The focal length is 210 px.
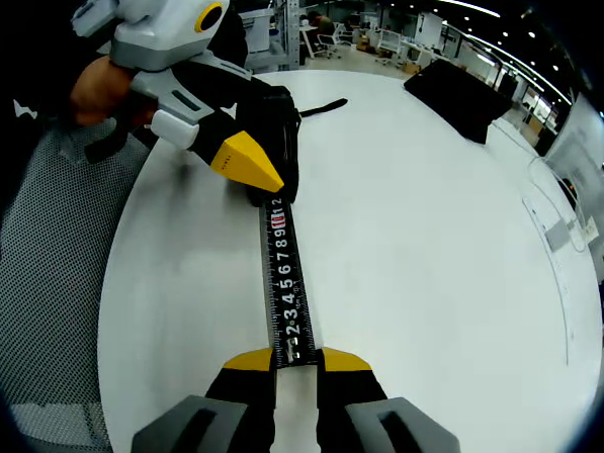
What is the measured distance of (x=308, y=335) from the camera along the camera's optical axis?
10.5 cm

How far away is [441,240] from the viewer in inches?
6.40

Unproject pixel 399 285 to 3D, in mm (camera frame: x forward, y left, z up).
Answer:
(142, -72, -42)

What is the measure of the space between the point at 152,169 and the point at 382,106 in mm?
350

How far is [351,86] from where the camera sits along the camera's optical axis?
0.336 m

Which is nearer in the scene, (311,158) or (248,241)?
(248,241)

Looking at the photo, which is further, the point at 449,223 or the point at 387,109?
the point at 387,109

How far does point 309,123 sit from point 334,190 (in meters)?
0.118

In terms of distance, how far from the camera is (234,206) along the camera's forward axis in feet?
0.590

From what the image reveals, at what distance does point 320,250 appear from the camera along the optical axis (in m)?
0.157

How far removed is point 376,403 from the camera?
47 mm

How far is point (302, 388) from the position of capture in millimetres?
105

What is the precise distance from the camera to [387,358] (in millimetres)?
114

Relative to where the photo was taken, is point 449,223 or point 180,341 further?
point 449,223

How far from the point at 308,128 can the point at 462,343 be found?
273 mm

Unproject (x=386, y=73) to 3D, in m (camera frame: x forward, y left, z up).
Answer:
(2.368, -1.241, 2.269)

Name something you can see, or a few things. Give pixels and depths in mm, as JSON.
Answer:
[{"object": "partly drawn blade", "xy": [283, 279], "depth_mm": 119}]

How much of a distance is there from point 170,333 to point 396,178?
0.796ft
